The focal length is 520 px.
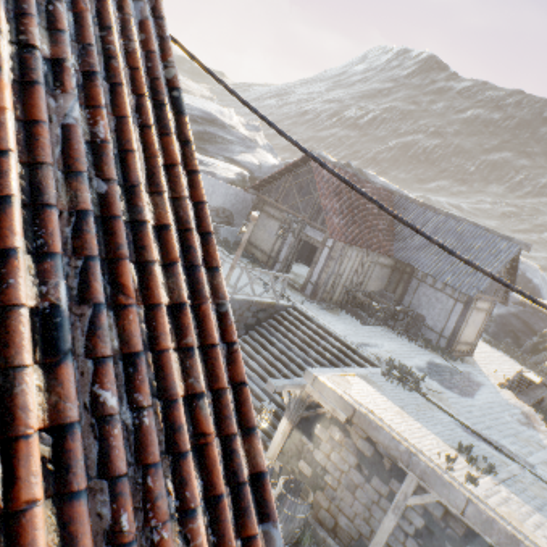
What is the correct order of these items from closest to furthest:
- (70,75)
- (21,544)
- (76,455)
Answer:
(21,544)
(76,455)
(70,75)

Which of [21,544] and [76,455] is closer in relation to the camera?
[21,544]

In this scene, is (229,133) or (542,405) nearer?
(542,405)

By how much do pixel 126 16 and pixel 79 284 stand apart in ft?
6.28

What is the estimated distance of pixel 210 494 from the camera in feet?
8.50

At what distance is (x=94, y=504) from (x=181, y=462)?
1.46 ft

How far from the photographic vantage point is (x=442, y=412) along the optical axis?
17.1 metres

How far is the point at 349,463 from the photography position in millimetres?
14347

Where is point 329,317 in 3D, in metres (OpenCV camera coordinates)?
(2.30, 1.55, 21.94)

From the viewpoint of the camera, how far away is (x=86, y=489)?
2.04 m

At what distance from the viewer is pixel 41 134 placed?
7.49 ft

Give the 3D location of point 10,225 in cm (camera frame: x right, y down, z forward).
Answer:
(-104, -21, 204)

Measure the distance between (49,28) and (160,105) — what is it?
31.4 inches

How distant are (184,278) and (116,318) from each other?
56 cm

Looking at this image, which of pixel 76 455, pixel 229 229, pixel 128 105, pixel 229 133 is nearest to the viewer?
pixel 76 455

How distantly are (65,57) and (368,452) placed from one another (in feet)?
43.5

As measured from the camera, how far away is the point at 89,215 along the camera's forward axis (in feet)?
7.83

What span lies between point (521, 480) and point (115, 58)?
605 inches

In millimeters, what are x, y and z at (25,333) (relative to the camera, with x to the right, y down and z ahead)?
(-916, 197, 1974)

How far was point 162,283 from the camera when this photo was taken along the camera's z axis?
275 cm

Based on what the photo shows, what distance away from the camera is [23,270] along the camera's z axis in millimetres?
2046

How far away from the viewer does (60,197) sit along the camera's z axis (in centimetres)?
234

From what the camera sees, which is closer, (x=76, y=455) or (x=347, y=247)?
(x=76, y=455)
